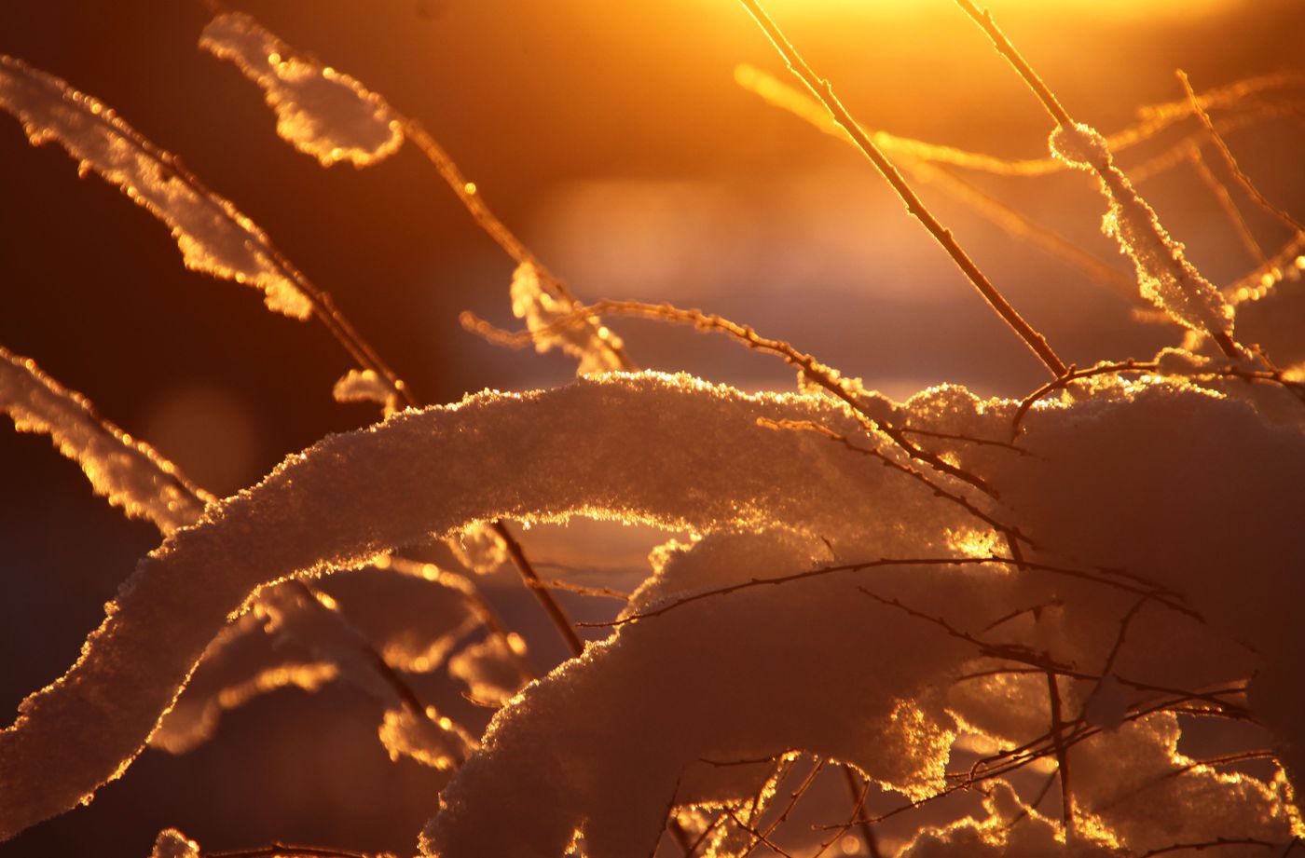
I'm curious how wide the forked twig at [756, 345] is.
The forked twig at [756, 345]: about 0.4 centimeters.
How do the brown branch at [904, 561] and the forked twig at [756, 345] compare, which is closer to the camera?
The brown branch is nearer.
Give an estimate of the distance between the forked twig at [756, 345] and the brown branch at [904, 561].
I get 8.5 centimeters.
